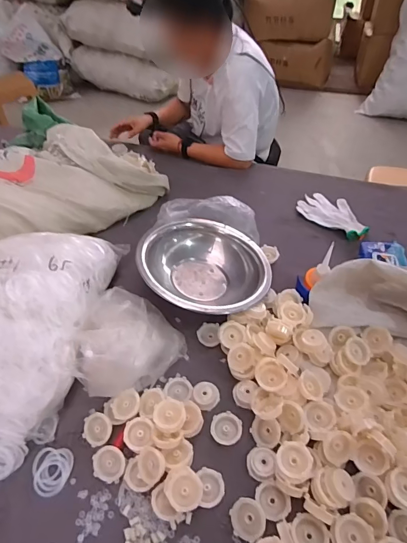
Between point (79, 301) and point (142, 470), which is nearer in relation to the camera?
point (142, 470)

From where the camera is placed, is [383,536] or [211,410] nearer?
[383,536]

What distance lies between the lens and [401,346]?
0.72 m

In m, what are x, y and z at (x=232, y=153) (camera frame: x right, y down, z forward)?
(0.094, -0.385, 1.207)

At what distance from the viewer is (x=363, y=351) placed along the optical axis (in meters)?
0.74

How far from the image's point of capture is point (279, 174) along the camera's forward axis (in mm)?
1189

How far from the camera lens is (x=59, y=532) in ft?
1.94

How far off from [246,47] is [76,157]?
0.61 m

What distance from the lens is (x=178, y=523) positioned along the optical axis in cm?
58.5

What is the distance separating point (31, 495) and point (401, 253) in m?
0.94

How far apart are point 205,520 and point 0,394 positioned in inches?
15.96

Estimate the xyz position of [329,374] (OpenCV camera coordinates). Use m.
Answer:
(0.251, 0.205, 0.735)

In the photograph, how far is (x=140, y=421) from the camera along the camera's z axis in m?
0.67

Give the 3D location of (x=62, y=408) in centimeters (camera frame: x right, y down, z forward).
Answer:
(-27.0, 26.2, 70.8)

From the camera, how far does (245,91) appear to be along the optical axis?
110.4cm

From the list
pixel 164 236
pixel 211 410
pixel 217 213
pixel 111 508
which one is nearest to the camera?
pixel 111 508

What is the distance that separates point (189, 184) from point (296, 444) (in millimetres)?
861

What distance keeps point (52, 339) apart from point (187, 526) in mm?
396

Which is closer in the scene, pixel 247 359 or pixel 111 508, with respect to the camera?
pixel 111 508

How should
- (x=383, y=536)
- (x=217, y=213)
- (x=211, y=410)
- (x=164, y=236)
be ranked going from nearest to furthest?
(x=383, y=536) → (x=211, y=410) → (x=164, y=236) → (x=217, y=213)

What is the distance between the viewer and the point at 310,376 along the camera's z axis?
69.4 cm

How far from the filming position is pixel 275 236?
41.34 inches

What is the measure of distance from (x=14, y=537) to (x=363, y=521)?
1.807 feet
